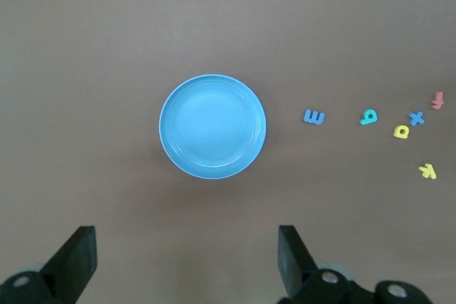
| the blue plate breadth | 19.7 centimeters. |
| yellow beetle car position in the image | Not visible. |
